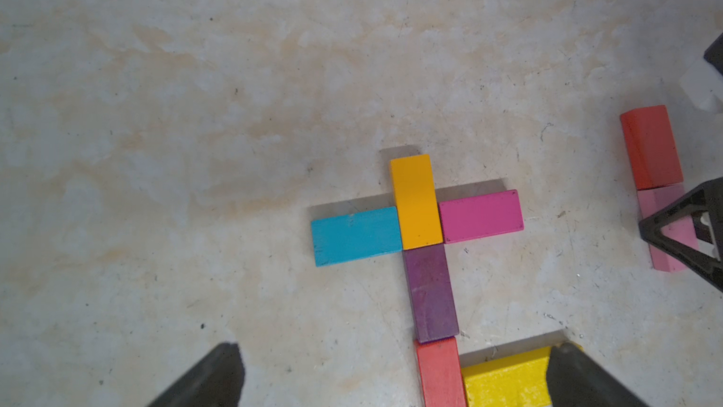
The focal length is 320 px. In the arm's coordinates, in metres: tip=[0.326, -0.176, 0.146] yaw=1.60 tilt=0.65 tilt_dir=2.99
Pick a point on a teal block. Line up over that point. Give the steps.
Teal block: pixel (360, 235)
Going straight down, the gripper lands at: (359, 277)
Offset right in the image ≈ 0.000 m
Offset up in the image ≈ 0.028 m
Image right, in the arm's axes = (cos(yaw), sin(yaw)) = (cos(1.60), sin(1.60)) = (-0.029, 1.000)
Image up, in the arm's axes = (-sin(yaw), cos(yaw)) = (-1.000, -0.029)
Move = offset right × image right + offset up × image up = 0.000 × (-0.029, 1.000) + 0.028 × (-1.000, -0.029) = (-0.028, -0.001) m
New position = tip + move = (0.326, -0.176) + (-0.028, -0.001) = (0.298, -0.177) m
Distance to move = √((-0.028)² + (-0.001)²) = 0.028 m
Lined up to begin with (within 0.02 m)? 0.028 ≥ 0.02, so no
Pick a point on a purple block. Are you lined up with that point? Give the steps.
Purple block: pixel (423, 261)
Going straight down, the gripper lands at: (359, 277)
Offset right in the image ≈ 0.043 m
Offset up in the image ≈ 0.011 m
Image right, in the arm's axes = (cos(yaw), sin(yaw)) = (cos(1.60), sin(1.60)) = (-0.029, 1.000)
Image up, in the arm's axes = (-sin(yaw), cos(yaw)) = (-1.000, -0.029)
Move = offset right × image right + offset up × image up = 0.043 × (-0.029, 1.000) + 0.011 × (-1.000, -0.029) = (-0.012, 0.043) m
New position = tip + move = (0.326, -0.176) + (-0.012, 0.043) = (0.314, -0.133) m
Distance to move = √((-0.012)² + 0.043²) = 0.045 m
Lined up (within 0.02 m)? 0.045 ≥ 0.02, so no
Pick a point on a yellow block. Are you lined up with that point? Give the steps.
Yellow block: pixel (411, 170)
Going straight down, the gripper lands at: (359, 277)
Offset right in the image ≈ 0.035 m
Offset up in the image ≈ 0.069 m
Image right, in the arm's axes = (cos(yaw), sin(yaw)) = (cos(1.60), sin(1.60)) = (-0.029, 1.000)
Image up, in the arm's axes = (-sin(yaw), cos(yaw)) = (-1.000, -0.029)
Move = offset right × image right + offset up × image up = 0.035 × (-0.029, 1.000) + 0.069 × (-1.000, -0.029) = (-0.070, 0.033) m
New position = tip + move = (0.326, -0.176) + (-0.070, 0.033) = (0.256, -0.143) m
Distance to move = √((-0.070)² + 0.033²) = 0.077 m
Lined up (within 0.02 m)? 0.077 ≥ 0.02, so no
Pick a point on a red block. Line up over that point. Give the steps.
Red block: pixel (439, 360)
Going straight down, the gripper lands at: (359, 277)
Offset right in the image ≈ 0.053 m
Offset up in the image ≈ -0.049 m
Image right, in the arm's axes = (cos(yaw), sin(yaw)) = (cos(1.60), sin(1.60)) = (-0.029, 1.000)
Image up, in the arm's axes = (-sin(yaw), cos(yaw)) = (-1.000, -0.029)
Move = offset right × image right + offset up × image up = 0.053 × (-0.029, 1.000) + (-0.049) × (-1.000, -0.029) = (0.047, 0.054) m
New position = tip + move = (0.326, -0.176) + (0.047, 0.054) = (0.373, -0.122) m
Distance to move = √(0.047² + 0.054²) = 0.072 m
Lined up to begin with (within 0.02 m)? 0.072 ≥ 0.02, so no
